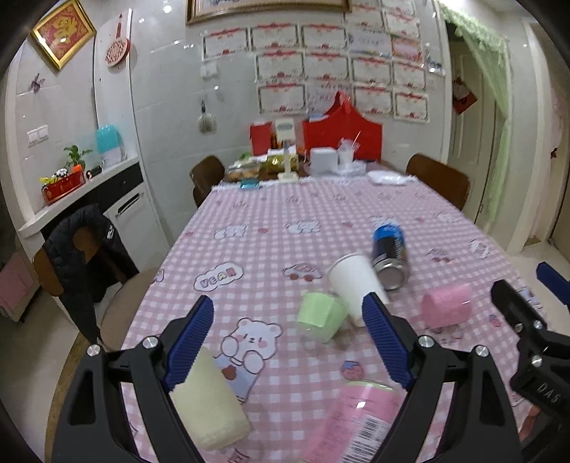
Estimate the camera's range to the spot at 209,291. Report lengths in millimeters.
approximately 355 mm
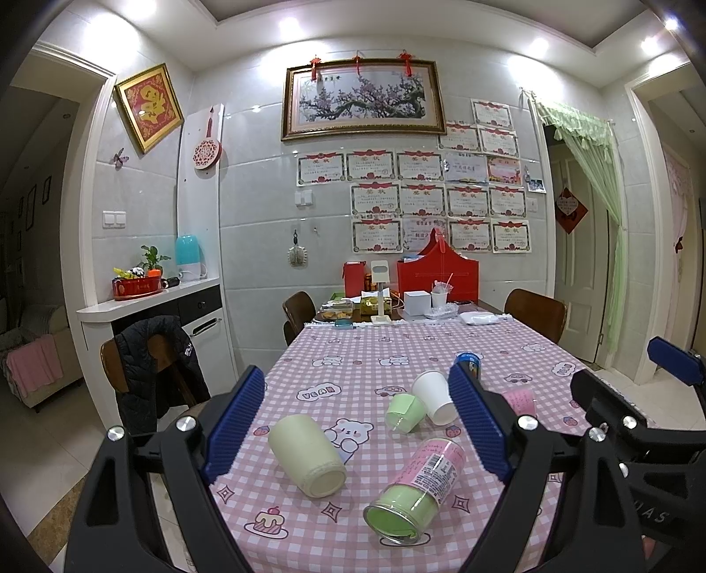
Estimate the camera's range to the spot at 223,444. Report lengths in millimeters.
approximately 72 mm
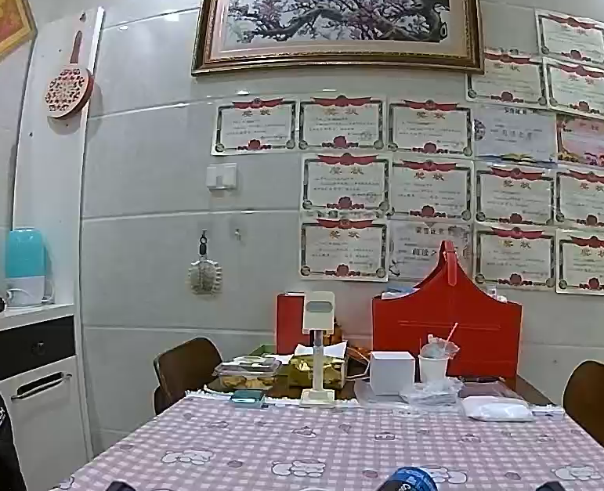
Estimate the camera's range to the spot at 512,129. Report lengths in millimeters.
approximately 1440 mm
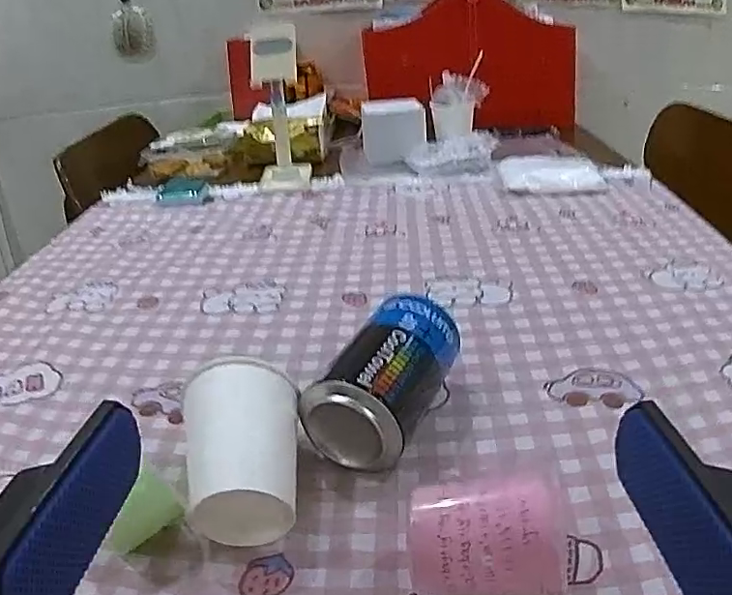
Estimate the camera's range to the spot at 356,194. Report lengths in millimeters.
approximately 795 mm
